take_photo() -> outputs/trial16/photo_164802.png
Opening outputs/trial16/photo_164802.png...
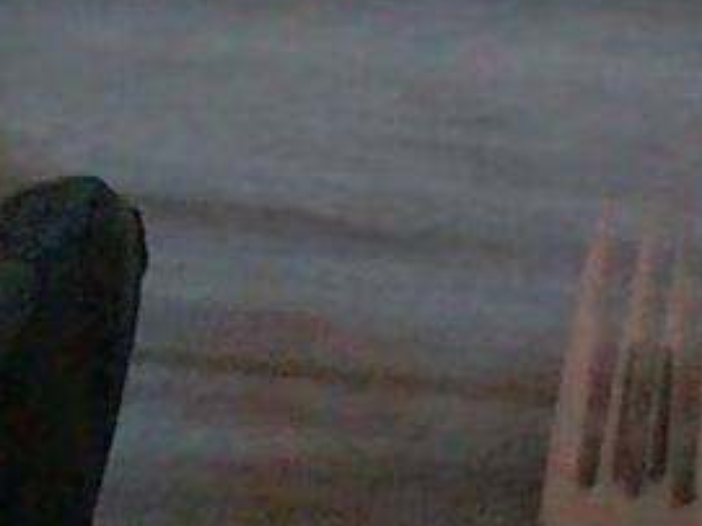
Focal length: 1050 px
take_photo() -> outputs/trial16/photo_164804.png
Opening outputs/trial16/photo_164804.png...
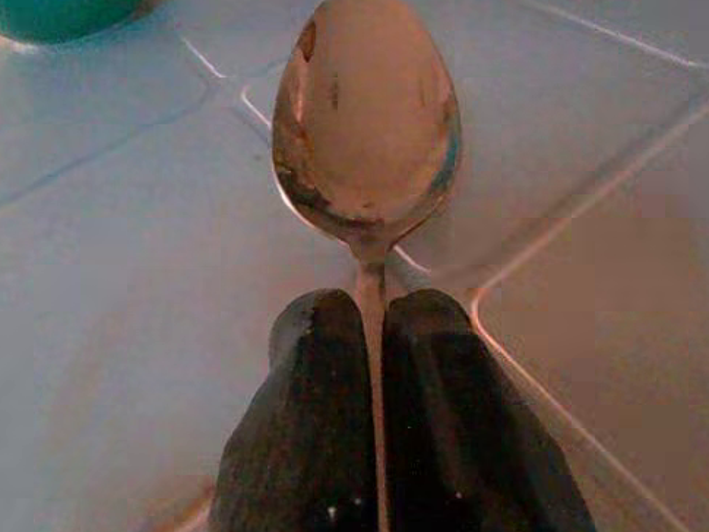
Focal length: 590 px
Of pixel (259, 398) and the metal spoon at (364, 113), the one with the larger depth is the metal spoon at (364, 113).
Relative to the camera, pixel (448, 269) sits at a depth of 12.3 centimetres.
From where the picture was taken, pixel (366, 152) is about 12.1 centimetres away.
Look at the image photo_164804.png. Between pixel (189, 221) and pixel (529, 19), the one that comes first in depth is pixel (189, 221).
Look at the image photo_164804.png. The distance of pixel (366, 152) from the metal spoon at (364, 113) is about 0.9 centimetres.
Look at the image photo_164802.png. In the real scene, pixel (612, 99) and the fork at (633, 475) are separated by 10.0 centimetres, point to point.
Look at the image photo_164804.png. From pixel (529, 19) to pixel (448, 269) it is 11.4 centimetres.
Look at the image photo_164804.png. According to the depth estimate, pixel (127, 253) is 13.3 centimetres from the camera.
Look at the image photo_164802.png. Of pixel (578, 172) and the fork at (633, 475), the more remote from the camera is pixel (578, 172).
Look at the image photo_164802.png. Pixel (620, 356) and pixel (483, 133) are 6.5 centimetres apart.
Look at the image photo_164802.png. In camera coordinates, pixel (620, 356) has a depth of 15.5 centimetres.
